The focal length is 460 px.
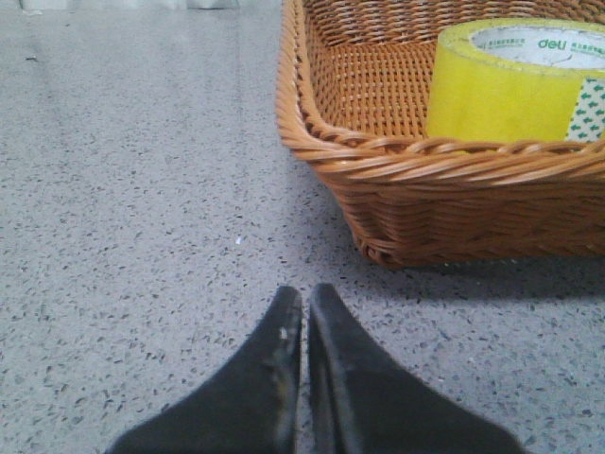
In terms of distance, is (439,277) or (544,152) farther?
(439,277)

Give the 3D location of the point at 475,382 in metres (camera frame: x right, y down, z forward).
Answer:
(0.056, 0.057, 0.153)

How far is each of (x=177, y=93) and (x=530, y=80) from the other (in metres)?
0.254

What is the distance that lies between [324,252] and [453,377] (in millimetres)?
74

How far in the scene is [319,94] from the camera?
234 millimetres

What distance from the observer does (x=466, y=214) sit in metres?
0.160

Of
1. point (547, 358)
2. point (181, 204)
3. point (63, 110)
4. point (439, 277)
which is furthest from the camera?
point (63, 110)

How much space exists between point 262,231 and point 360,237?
0.051m

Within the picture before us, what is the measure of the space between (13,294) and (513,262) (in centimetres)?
20.4

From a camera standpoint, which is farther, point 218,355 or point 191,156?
point 191,156

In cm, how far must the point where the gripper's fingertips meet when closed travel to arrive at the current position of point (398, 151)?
6.2

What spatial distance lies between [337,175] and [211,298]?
0.079 metres

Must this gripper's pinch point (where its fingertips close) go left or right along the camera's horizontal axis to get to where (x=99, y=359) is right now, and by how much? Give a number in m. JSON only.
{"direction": "left", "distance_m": 0.069}

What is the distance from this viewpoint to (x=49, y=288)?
0.189m

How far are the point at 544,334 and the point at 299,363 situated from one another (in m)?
0.119

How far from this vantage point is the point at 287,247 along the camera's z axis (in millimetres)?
207

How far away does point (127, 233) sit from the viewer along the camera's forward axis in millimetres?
216

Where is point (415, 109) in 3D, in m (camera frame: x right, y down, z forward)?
(0.073, -0.065, 0.305)

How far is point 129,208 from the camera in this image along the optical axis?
232 mm

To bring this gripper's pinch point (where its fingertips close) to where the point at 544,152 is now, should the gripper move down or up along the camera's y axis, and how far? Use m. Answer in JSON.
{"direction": "up", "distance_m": 0.049}

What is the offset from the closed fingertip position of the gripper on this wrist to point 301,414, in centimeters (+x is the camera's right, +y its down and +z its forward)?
(0.0, 3.2, 3.0)

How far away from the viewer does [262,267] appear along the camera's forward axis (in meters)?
0.197

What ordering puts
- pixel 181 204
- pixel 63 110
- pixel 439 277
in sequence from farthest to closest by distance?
1. pixel 63 110
2. pixel 181 204
3. pixel 439 277

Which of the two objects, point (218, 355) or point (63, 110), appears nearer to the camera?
point (218, 355)

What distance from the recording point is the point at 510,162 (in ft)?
0.437

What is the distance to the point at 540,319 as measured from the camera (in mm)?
174

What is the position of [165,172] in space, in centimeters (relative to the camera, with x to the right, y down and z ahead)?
(-7.7, -2.0, 26.1)
